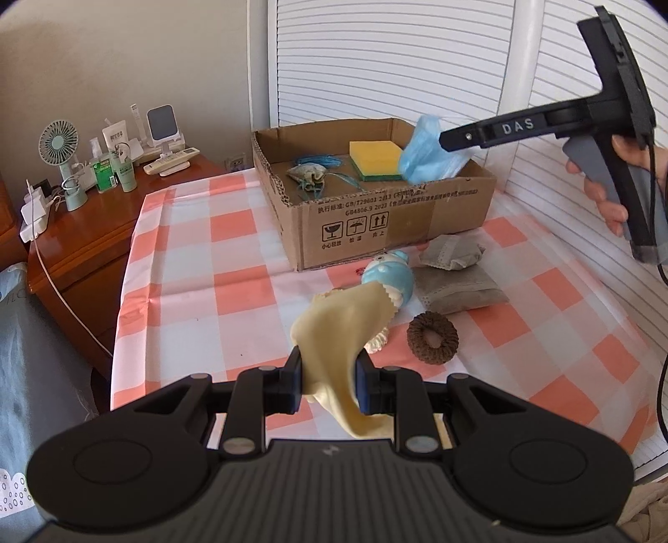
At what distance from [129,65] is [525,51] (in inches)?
35.32

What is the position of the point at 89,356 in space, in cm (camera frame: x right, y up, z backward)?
(-51.1, -16.4, -49.9)

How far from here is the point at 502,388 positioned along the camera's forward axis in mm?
211

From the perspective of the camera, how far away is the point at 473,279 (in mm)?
274

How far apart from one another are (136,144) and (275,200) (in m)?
0.61

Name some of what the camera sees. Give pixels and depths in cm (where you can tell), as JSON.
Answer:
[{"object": "brown knitted ring", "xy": [433, 338]}, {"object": "wooden nightstand", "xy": [96, 233], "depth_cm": 43.9}, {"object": "mask", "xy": [426, 152]}, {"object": "pale yellow cloth", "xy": [338, 334], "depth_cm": 13.6}, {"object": "blue plush toy", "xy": [390, 277], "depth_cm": 24.3}, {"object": "box", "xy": [376, 225], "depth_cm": 29.1}]

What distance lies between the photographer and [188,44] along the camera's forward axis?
62.7 cm

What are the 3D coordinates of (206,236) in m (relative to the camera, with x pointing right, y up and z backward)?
(-0.144, 0.049, -0.339)

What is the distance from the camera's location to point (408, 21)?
455 mm

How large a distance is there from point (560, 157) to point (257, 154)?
46.0cm

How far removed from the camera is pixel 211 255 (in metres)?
0.32

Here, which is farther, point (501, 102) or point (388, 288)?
point (501, 102)

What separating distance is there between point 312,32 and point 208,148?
1.603ft

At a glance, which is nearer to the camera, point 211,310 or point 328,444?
point 328,444

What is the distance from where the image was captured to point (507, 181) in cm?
47.1

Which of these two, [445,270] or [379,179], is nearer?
[445,270]

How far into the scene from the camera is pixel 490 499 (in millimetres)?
39

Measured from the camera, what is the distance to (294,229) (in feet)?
0.85
